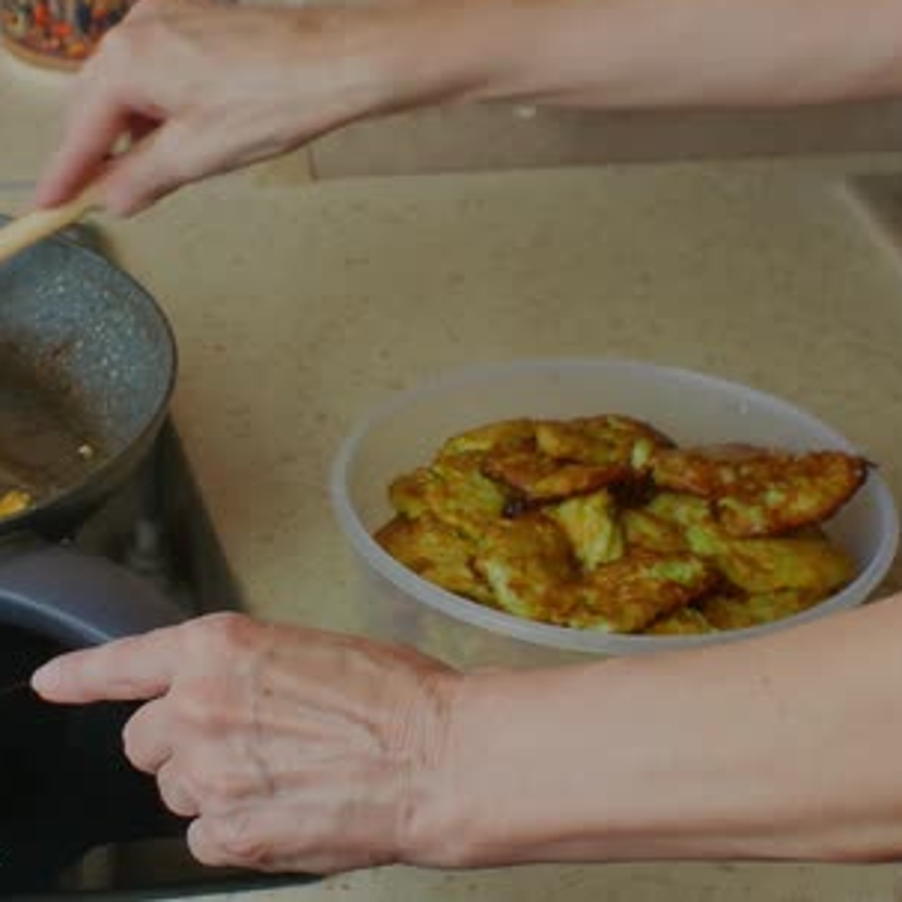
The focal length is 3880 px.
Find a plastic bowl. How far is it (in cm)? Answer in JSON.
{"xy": [570, 397], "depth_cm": 148.1}
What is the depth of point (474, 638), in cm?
133.5
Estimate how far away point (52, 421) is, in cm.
147.4
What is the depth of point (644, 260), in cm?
163.0
